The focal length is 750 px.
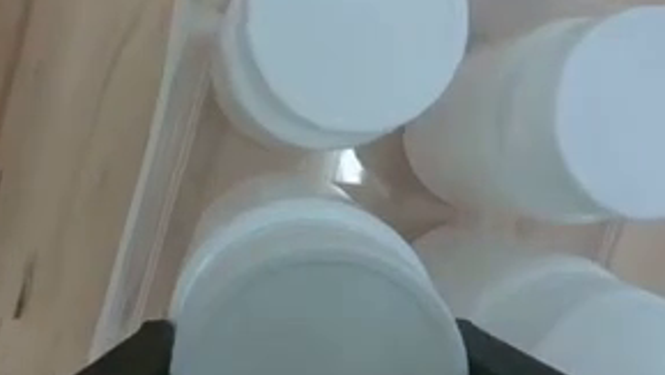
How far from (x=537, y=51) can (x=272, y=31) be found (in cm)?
5.1

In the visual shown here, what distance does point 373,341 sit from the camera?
89 millimetres

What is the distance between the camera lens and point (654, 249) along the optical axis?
0.218 meters

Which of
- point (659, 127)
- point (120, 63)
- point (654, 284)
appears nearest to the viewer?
point (659, 127)

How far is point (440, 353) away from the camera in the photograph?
0.090 metres

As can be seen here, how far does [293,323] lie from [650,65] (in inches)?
3.14

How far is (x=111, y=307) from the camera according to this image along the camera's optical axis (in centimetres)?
18.6

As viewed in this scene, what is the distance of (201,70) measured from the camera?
0.188 m

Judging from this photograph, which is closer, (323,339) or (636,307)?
(323,339)

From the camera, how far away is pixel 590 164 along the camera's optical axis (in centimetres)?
12.9

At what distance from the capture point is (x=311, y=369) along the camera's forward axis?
0.088 m

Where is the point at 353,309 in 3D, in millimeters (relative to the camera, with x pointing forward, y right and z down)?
(88, 2, 14)

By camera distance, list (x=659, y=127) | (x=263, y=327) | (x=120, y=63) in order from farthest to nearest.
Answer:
(x=120, y=63)
(x=659, y=127)
(x=263, y=327)

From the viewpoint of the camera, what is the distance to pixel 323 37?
0.119 metres

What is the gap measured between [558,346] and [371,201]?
0.076m

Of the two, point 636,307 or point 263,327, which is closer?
point 263,327

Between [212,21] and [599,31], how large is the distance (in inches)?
3.73

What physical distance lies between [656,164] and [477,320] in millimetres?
43

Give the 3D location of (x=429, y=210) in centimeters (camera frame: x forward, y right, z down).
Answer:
(20.3, 2.5, 0.6)

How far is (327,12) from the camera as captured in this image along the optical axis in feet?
0.391

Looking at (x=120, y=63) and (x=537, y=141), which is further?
(x=120, y=63)

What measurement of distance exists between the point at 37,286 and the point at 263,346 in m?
0.116

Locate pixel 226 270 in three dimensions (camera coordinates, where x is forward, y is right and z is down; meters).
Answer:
(0.088, -0.013, 0.010)
